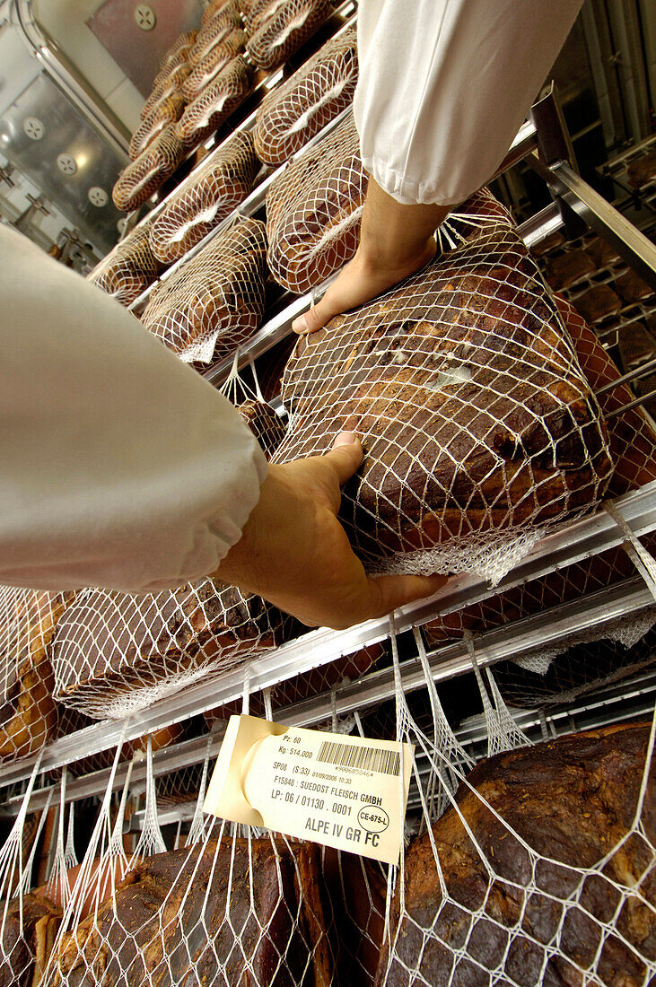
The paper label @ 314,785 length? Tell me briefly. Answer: Roughly 11.4 centimetres at its longest.
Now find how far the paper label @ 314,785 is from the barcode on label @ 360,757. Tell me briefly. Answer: About 3.2 centimetres apart.
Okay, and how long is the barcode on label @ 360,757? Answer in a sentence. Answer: I make the barcode on label @ 360,757 about 4.8 centimetres.
